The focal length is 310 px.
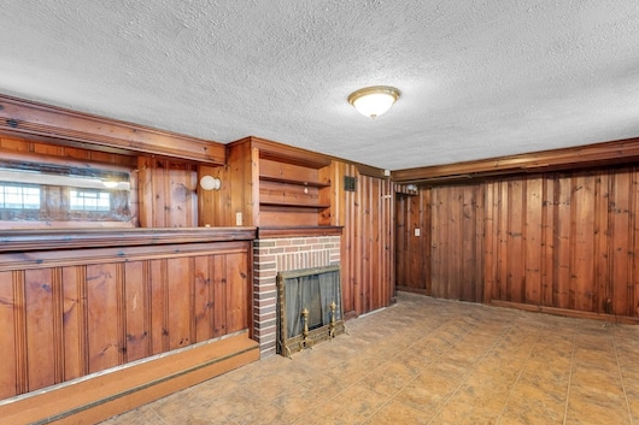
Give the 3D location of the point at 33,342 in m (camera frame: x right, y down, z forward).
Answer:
(-1.87, 0.85, 1.87)

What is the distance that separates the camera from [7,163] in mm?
2415

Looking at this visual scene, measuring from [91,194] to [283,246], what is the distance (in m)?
1.91

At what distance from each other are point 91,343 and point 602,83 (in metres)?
3.85

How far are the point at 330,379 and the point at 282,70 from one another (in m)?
2.37

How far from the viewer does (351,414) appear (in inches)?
82.3

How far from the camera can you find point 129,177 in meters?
3.07

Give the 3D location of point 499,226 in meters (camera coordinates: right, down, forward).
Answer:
(2.80, 0.24, 5.16)

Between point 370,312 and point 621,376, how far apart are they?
2573 mm

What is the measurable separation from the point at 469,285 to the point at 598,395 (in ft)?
9.78

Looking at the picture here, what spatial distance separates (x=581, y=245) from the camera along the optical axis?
459 cm

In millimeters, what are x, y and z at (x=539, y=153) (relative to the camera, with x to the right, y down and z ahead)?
(2679, -713, 4127)

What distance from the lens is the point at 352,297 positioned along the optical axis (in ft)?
14.2

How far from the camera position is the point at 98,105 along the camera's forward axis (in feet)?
7.43

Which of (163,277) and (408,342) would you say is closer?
(163,277)

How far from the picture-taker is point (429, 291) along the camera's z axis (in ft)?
19.1

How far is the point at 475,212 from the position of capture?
17.9 ft

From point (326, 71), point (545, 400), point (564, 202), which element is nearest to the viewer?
point (326, 71)

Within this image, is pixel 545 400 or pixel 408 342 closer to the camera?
pixel 545 400

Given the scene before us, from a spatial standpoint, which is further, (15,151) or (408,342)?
(408,342)

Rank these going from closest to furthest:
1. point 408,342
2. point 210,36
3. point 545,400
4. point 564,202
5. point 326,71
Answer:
point 210,36 → point 326,71 → point 545,400 → point 408,342 → point 564,202

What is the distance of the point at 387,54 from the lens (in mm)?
1710

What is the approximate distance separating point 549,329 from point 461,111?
313 cm
